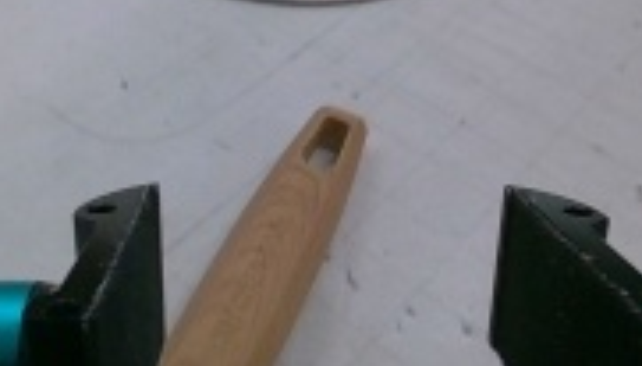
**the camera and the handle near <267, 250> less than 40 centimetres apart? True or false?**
True.

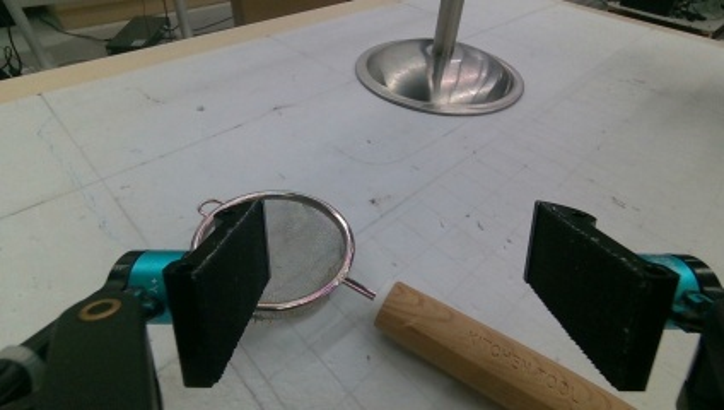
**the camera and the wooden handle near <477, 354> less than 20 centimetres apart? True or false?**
True.

